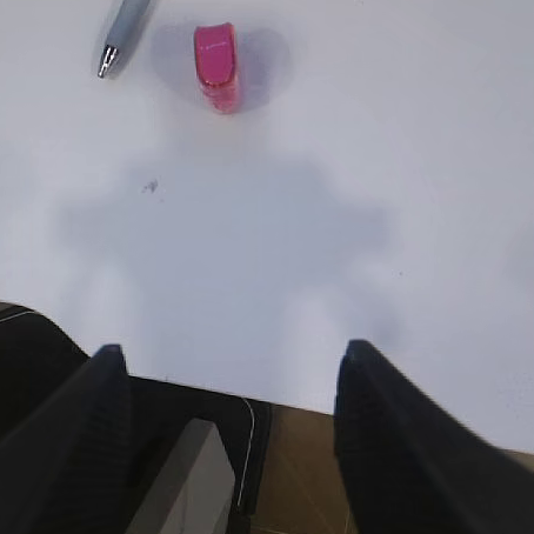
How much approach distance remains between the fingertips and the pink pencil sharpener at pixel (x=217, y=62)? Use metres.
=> 0.172 meters
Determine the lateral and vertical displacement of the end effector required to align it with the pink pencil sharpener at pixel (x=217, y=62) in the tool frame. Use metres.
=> 0.002 meters to the left, 0.037 meters up
